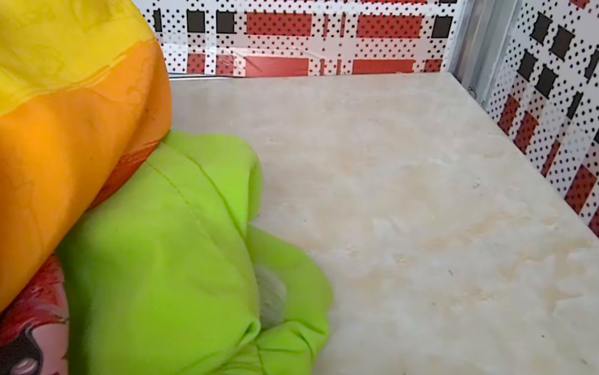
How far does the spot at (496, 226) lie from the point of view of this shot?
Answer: Close to 12.7 inches.
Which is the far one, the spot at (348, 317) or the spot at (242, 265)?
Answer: The more distant is the spot at (348, 317).
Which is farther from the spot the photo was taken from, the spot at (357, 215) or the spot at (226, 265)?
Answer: The spot at (357, 215) lies farther out.
